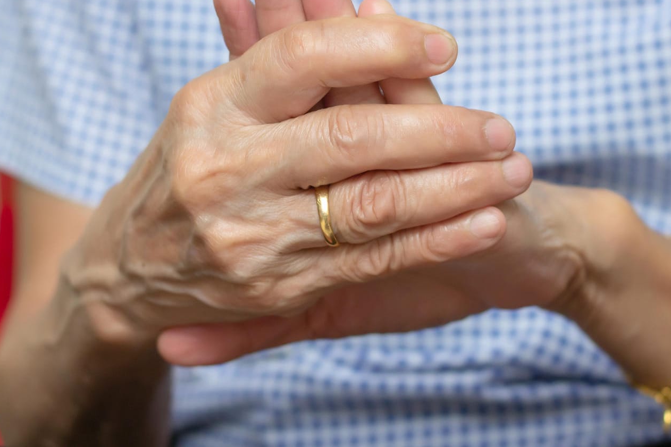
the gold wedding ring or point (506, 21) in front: The gold wedding ring.
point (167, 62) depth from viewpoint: 19.8 in.
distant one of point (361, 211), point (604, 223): Point (604, 223).
